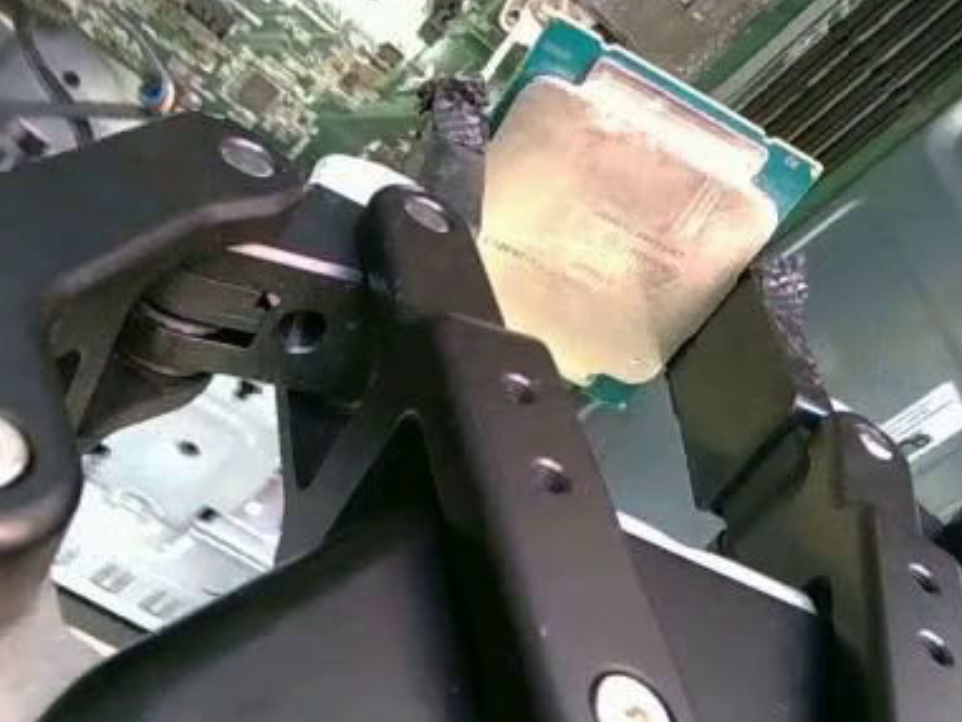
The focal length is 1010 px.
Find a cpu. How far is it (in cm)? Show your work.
Position in the image: (602, 188)
Edges: (485, 146), (726, 289)
Span in the image = √((726 - 485)² + (289 - 146)²) = 280 px
Actual span ≈ 4.2 cm
Depth = focal length × actual span / span in the image = 1010 × 4.2 / 280 = 15.2 cm
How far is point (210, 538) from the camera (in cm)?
32.3
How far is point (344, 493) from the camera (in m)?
0.094
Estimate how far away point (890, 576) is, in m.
0.090
